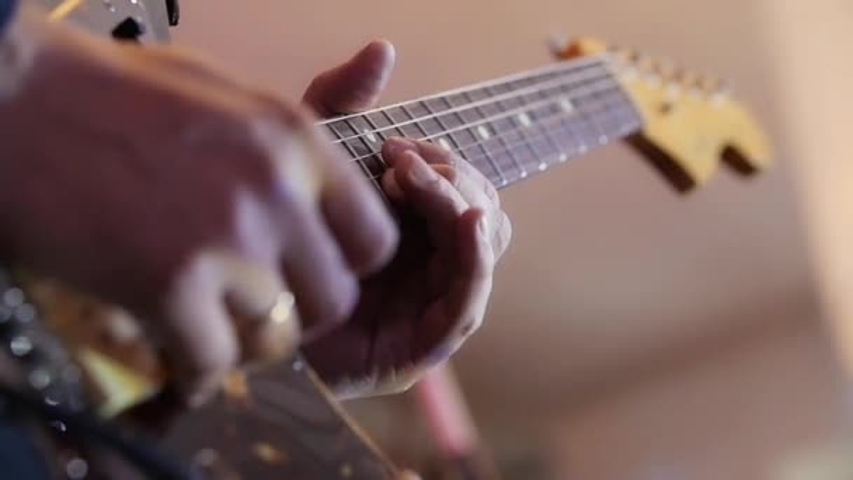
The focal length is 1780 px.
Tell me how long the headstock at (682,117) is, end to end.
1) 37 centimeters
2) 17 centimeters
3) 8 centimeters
2
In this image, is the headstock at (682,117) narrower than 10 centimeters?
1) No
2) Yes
2
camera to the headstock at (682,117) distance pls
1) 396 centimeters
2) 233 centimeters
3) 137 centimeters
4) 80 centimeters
3
